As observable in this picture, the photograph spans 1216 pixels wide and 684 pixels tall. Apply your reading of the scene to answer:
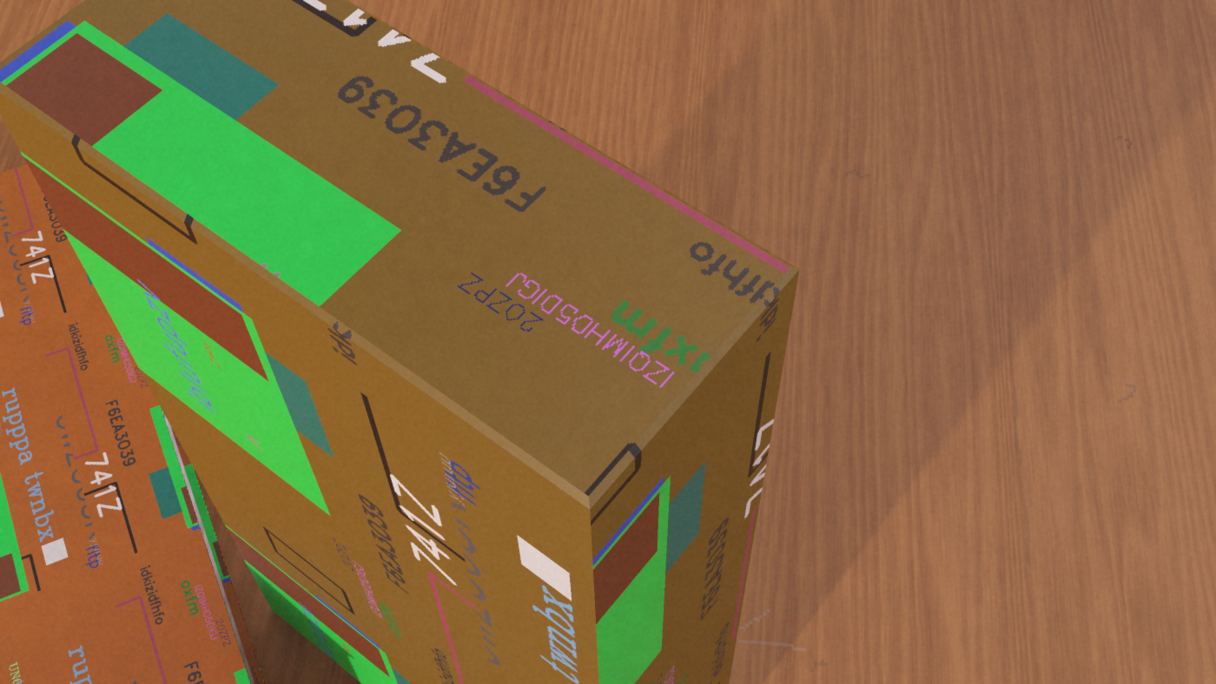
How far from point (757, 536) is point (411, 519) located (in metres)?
0.156

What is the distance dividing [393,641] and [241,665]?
47mm

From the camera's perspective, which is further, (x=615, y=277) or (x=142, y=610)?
(x=142, y=610)

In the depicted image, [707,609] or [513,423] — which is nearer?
[513,423]

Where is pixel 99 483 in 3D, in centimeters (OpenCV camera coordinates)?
(-11.1, 3.1, 31.3)

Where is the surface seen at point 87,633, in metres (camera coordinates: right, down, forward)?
(-0.107, 0.060, 0.294)

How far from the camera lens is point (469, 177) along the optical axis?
16.9 centimetres

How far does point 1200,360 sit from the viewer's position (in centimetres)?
36.0

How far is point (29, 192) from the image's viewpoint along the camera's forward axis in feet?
1.172

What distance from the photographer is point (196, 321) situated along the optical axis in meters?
0.194

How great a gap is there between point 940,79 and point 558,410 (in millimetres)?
292

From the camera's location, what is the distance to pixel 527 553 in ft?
0.559

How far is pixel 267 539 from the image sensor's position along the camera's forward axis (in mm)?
270

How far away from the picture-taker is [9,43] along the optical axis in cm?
42.6

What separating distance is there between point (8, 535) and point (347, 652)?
78mm

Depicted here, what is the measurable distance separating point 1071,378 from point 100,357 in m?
0.235

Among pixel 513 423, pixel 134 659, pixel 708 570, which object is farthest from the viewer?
pixel 134 659

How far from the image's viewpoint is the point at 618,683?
20.0 centimetres

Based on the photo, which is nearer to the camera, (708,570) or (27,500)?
(708,570)

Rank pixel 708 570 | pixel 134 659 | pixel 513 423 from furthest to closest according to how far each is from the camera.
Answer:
pixel 134 659
pixel 708 570
pixel 513 423

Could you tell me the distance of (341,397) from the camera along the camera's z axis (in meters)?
0.175

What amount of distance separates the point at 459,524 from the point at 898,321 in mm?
211

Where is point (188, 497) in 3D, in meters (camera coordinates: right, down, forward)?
(-0.091, 0.034, 0.310)
